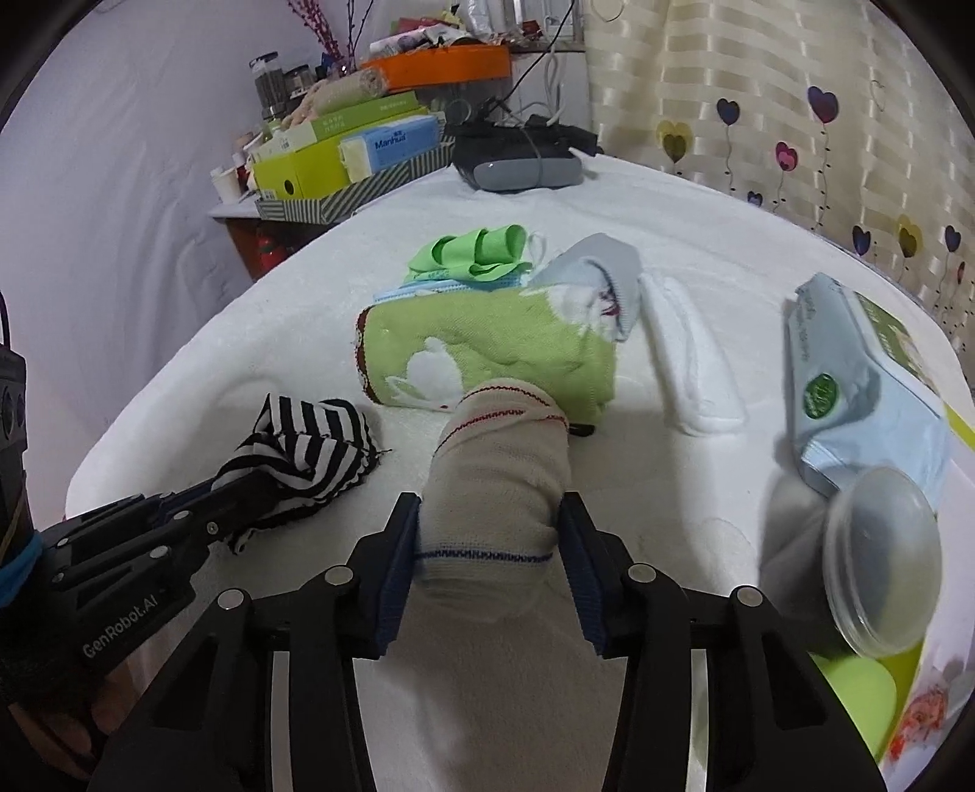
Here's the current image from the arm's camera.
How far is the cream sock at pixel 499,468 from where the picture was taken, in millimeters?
~106 millimeters.

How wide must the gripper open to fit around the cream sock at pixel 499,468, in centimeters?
~4.0 centimeters.

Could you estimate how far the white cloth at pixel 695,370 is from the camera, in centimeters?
~15.7 centimeters.

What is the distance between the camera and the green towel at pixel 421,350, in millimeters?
~154 millimeters.

